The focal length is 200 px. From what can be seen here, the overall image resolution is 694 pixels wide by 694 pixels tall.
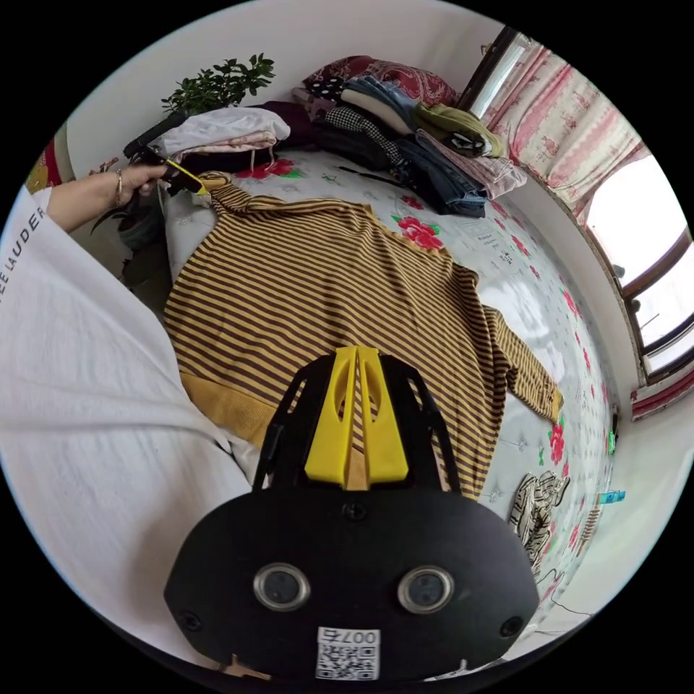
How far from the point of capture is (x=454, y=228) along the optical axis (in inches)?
30.61

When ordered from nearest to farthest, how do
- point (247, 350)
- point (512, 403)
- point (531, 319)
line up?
1. point (247, 350)
2. point (512, 403)
3. point (531, 319)

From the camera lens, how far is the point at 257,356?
1.160 feet

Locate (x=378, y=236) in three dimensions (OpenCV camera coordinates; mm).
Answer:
(90, -365, 565)

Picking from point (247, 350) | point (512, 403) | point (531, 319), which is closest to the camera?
point (247, 350)

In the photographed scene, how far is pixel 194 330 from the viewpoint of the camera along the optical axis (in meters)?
0.346

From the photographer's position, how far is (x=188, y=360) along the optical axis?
324 mm

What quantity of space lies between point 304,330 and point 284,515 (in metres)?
0.379

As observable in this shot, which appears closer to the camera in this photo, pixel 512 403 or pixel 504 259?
pixel 512 403

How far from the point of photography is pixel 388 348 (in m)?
0.441

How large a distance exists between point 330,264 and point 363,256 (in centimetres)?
9.9

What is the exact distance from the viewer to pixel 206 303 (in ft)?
1.206

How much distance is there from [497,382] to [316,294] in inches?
20.87

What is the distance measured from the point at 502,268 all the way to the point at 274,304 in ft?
3.445

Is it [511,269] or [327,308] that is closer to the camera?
[327,308]

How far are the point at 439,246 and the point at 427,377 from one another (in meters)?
0.545

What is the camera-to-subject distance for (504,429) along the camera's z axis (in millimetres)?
468

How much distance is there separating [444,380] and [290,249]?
19.87 inches

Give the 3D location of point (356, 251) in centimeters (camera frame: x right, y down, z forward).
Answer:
(2.1, -28.1, 51.5)

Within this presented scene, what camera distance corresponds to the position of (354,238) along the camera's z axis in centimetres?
53.4

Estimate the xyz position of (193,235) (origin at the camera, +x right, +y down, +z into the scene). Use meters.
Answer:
(-0.449, -0.345, 0.425)

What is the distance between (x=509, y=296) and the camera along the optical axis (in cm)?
70.9

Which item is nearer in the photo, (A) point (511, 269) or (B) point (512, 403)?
(B) point (512, 403)
